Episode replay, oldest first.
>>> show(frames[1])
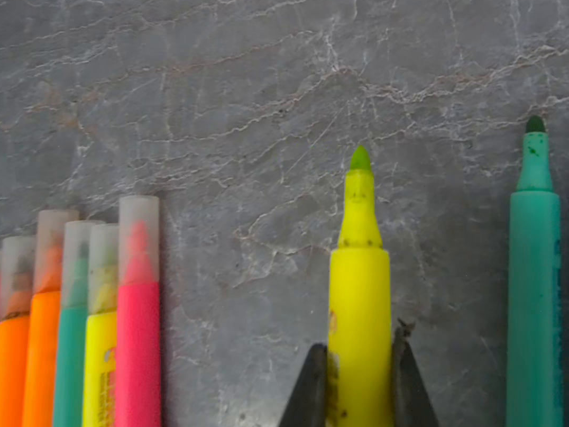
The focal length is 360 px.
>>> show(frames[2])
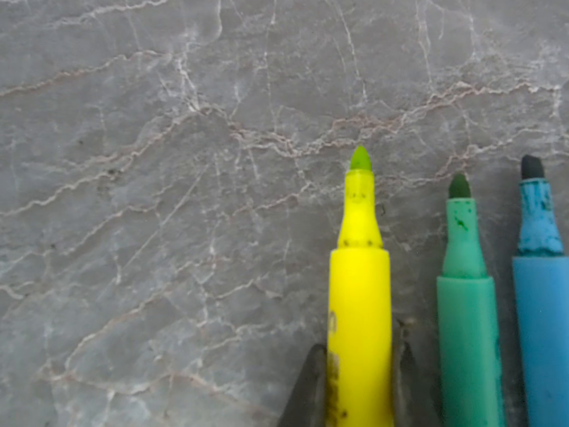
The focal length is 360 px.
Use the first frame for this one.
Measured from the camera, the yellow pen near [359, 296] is 8.4 centimetres away.
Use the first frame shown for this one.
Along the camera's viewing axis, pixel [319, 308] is 14.3 centimetres out.
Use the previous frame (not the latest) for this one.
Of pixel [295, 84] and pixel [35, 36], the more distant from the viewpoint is pixel [35, 36].
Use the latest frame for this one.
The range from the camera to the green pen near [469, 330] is 8.5 centimetres.
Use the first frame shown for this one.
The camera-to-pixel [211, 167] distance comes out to 17.4 centimetres.
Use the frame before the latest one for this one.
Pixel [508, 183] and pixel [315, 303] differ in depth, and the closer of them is pixel [508, 183].
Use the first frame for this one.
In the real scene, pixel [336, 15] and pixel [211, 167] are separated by 8.7 centimetres, point to point.
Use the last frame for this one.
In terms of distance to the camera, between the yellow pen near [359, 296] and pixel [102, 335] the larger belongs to pixel [102, 335].
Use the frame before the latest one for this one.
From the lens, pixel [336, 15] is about 15.3 centimetres away.
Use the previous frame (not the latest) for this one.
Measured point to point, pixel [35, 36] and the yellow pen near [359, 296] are 26.2 centimetres apart.
